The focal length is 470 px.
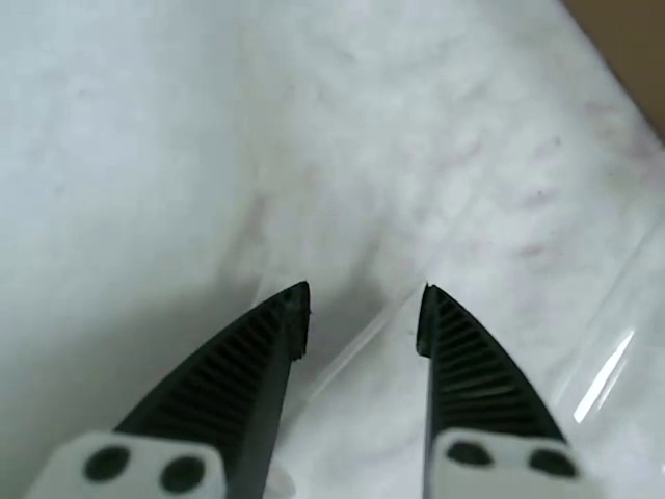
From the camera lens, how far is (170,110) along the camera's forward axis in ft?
0.466

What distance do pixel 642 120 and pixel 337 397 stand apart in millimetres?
143

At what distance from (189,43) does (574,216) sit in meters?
0.136

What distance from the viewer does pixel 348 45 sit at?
15.7 centimetres

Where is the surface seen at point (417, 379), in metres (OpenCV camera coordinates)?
(0.022, 0.038, 0.138)

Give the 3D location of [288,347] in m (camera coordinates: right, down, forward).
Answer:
(-0.014, 0.025, 0.121)

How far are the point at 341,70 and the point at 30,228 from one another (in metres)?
0.104

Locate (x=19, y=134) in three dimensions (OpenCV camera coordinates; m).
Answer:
(-0.092, -0.033, 0.133)

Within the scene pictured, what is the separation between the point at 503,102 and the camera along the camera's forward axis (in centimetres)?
16.2

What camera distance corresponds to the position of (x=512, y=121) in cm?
16.1

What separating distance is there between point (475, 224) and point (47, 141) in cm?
13.0

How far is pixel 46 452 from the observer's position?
118 mm

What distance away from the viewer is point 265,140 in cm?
14.5

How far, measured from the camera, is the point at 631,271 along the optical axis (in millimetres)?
155

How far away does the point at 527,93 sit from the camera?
16.4cm

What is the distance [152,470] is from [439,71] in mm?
144

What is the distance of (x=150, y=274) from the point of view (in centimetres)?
13.1

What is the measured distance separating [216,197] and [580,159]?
0.400ft
